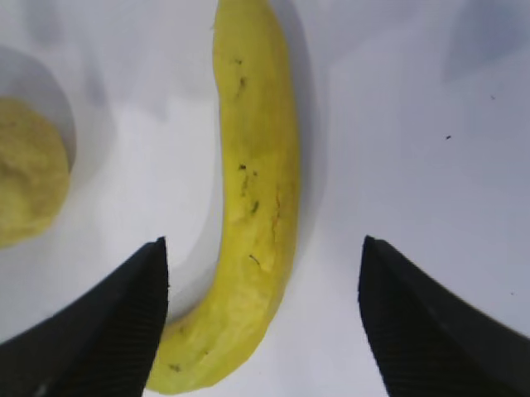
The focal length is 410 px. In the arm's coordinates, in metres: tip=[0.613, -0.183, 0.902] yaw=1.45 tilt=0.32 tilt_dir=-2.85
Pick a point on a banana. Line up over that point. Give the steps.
Banana: pixel (257, 166)
Spot straight below the gripper: (276, 227)
Gap right in the image ≈ -0.007 m
Gap up in the image ≈ 0.026 m
Image right, in the arm's axes = (cos(yaw), sin(yaw)) = (cos(1.45), sin(1.45)) = (0.121, 0.993)
Image up, in the arm's axes = (-sin(yaw), cos(yaw)) = (-0.993, 0.121)
Move = gap right × image right + gap up × image up = -0.007 × (0.121, 0.993) + 0.026 × (-0.993, 0.121) = (-0.027, -0.004) m
New position = tip + move = (0.613, -0.183) + (-0.027, -0.004) = (0.586, -0.187) m
Distance to move = √((-0.027)² + (-0.004)²) = 0.027 m
Already lined up (within 0.02 m)? 0.027 ≥ 0.02, so no
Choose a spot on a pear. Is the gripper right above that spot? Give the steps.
Pear: pixel (29, 169)
Spot straight below the gripper: (276, 227)
Gap right in the image ≈ -0.102 m
Gap up in the image ≈ 0.025 m
Image right, in the arm's axes = (cos(yaw), sin(yaw)) = (cos(1.45), sin(1.45)) = (0.121, 0.993)
Image up, in the arm's axes = (-sin(yaw), cos(yaw)) = (-0.993, 0.121)
Move = gap right × image right + gap up × image up = -0.102 × (0.121, 0.993) + 0.025 × (-0.993, 0.121) = (-0.037, -0.098) m
New position = tip + move = (0.613, -0.183) + (-0.037, -0.098) = (0.576, -0.281) m
Distance to move = √((-0.037)² + (-0.098)²) = 0.105 m
Lined up (within 0.02 m)? 0.105 ≥ 0.02, so no
